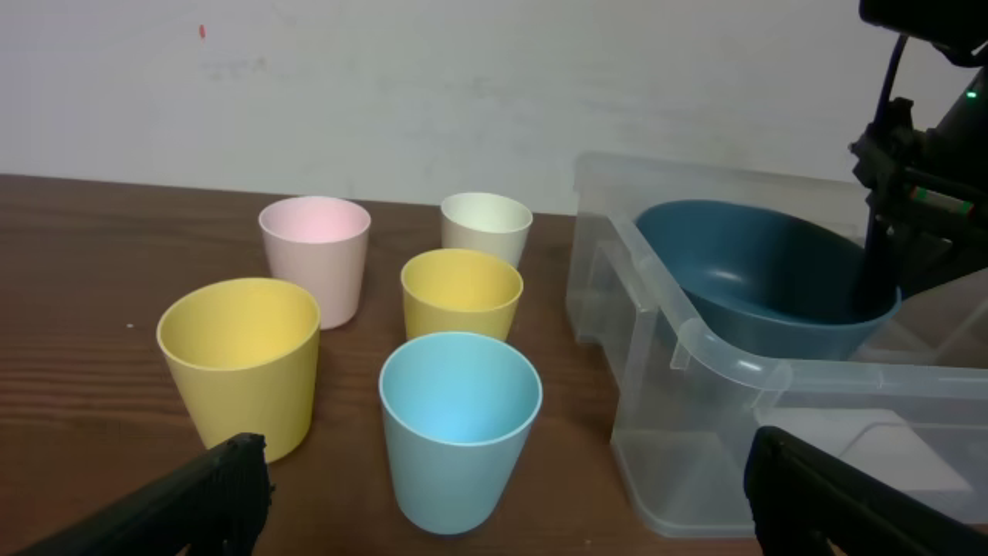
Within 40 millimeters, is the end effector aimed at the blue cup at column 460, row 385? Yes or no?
no
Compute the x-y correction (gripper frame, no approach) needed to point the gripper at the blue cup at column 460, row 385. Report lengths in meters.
left 0.020 meters, down 0.102 meters
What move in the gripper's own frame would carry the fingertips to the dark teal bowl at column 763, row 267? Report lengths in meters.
right 0.214 meters, down 0.097 meters, forward 0.295 meters
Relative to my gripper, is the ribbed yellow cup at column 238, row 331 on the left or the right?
left
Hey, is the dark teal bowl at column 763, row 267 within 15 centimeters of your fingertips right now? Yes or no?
no
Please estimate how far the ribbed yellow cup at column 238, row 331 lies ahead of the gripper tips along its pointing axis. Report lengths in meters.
0.176 meters
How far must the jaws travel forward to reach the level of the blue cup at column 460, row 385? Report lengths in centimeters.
15.1 centimeters
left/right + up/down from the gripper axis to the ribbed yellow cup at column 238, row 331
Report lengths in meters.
left 0.150 meters, down 0.083 meters
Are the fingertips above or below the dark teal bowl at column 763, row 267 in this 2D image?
below
